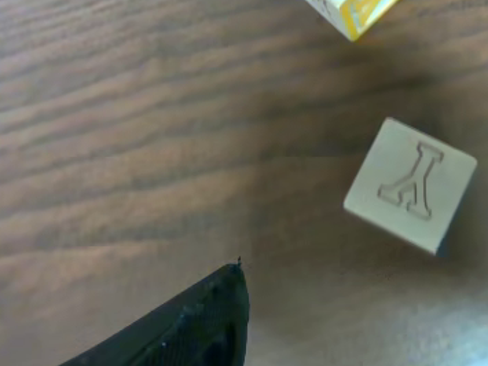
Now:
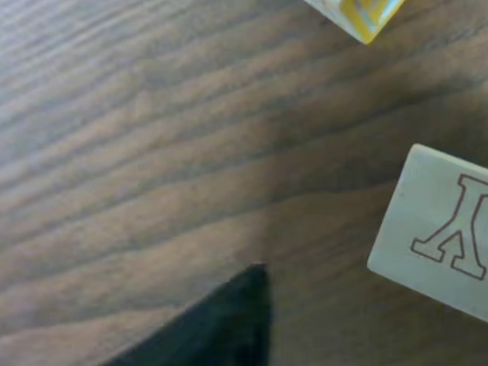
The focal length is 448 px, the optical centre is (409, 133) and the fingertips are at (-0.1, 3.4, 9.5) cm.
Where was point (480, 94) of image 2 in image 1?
[439, 91]
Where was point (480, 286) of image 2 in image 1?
[426, 225]
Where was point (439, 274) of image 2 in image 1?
[397, 214]
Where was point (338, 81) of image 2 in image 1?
[326, 68]
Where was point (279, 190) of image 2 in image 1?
[269, 150]
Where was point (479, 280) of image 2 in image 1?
[425, 220]
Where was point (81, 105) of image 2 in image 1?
[96, 63]
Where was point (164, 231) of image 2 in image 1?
[165, 177]
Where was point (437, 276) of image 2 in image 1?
[395, 215]
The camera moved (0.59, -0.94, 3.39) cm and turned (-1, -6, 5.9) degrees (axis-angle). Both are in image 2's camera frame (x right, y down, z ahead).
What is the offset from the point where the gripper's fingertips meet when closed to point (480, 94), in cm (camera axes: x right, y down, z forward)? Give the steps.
In image 1: (439, 91)
Lens distortion: small
Corrected for the turn = (439, 91) rotated by (1, 6, -5.9) degrees = (482, 77)
Parallax in y = 77 - 94 = -17 px
Pixels from centre = 77 - 133 = -56 px
Depth = (focal length · move down - pixels from centre · move ahead) / parallax = (448 · (-0.94) - (-56) · 3.39) / (-17) = (-421.12 - (-189.84)) / (-17) = -231.28 / (-17) = 13.6 cm
Right of the camera = (x - centre x) · depth / focal length = (480 - 409) · 13.6 / 448 = 2.2 cm
Down from the camera = (y - centre y) · depth / focal length = (94 - 133) · 13.6 / 448 = -1.2 cm
Offset = (right, down, depth) - fingertips = (2.2, -1.2, 13.6) - (-0.1, 3.4, 9.5) = (2.3, -4.6, 4.1) cm
Between the fingers? no
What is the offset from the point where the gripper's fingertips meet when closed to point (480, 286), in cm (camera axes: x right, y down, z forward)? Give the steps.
In image 1: (426, 225)
Lens distortion: small
Corrected for the turn = (426, 225) rotated by (1, 6, -5.9) degrees = (482, 213)
Parallax in y = 213 - 286 = -73 px
Pixels from centre = 213 - 133 = 80 px
Depth = (focal length · move down - pixels from centre · move ahead) / parallax = (448 · (-0.94) - 80 · 3.39) / (-73) = (-421.12 - 271.2) / (-73) = -692.32 / (-73) = 9.5 cm
Right of the camera = (x - centre x) · depth / focal length = (480 - 409) · 9.5 / 448 = 1.5 cm
Down from the camera = (y - centre y) · depth / focal length = (286 - 133) · 9.5 / 448 = 3.2 cm
Offset = (right, down, depth) - fingertips = (1.5, 3.2, 9.5) - (-0.1, 3.4, 9.5) = (1.6, -0.2, 0.0) cm
Between the fingers? yes
